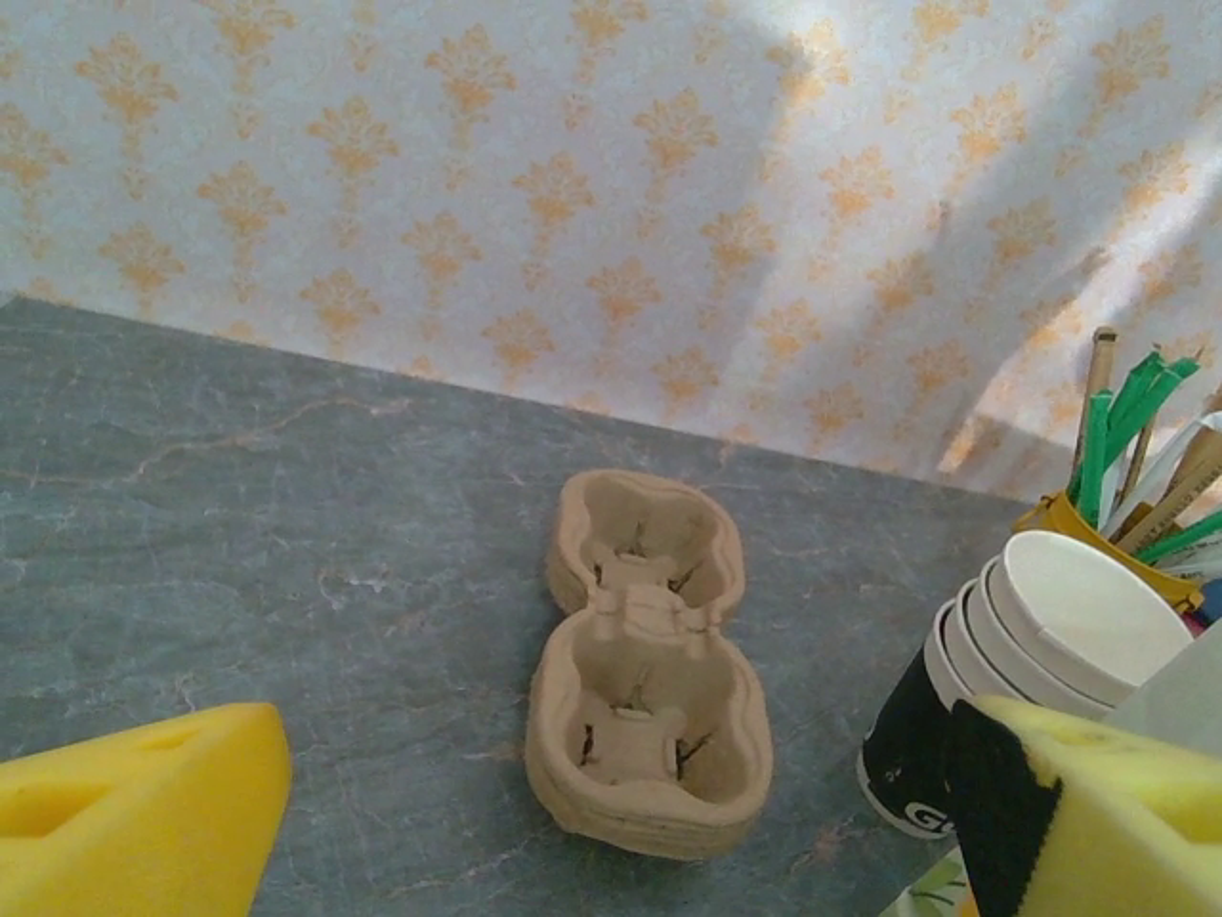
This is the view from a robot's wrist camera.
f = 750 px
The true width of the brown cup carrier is 10.2cm.
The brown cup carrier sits 36.9cm from the camera.
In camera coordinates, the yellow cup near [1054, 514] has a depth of 49.8cm.
